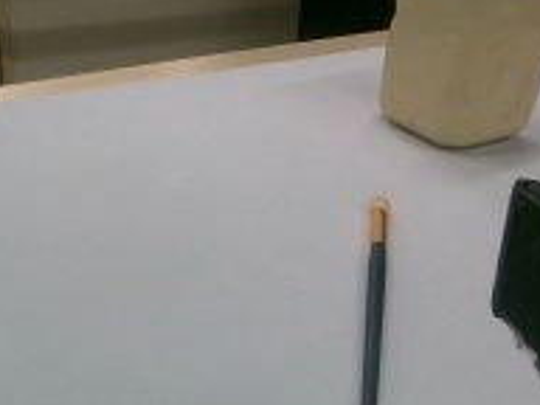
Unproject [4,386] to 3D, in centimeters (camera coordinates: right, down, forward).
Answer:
(-9.7, 6.8, 21.4)

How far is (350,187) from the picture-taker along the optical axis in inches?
14.89

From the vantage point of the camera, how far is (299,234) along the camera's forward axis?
12.81 inches

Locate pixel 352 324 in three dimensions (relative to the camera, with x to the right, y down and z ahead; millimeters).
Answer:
(33, 51, 270)

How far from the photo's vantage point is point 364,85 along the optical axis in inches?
21.16

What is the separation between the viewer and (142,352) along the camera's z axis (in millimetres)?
239

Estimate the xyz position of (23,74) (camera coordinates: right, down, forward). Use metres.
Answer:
(-0.649, -0.338, 1.515)

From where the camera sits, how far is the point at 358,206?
35.7cm

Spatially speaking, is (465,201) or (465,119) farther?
(465,119)

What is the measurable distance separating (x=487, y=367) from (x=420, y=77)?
0.223 metres

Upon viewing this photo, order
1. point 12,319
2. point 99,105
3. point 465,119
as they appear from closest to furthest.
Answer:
point 12,319
point 465,119
point 99,105

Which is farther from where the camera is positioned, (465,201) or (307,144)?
(307,144)

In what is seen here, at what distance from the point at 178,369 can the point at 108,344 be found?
3.1 centimetres

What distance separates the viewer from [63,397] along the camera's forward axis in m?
0.214

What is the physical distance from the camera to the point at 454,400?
9.49 inches

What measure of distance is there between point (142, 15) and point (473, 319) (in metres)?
1.540

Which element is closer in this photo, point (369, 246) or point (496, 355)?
point (496, 355)

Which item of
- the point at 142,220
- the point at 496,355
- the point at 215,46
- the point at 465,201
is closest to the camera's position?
the point at 496,355

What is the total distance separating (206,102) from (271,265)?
8.33 inches

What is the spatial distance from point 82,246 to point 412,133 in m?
0.261

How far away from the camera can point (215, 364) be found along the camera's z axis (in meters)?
0.240

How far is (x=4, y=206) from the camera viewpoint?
315 millimetres

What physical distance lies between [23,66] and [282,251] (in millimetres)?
1413
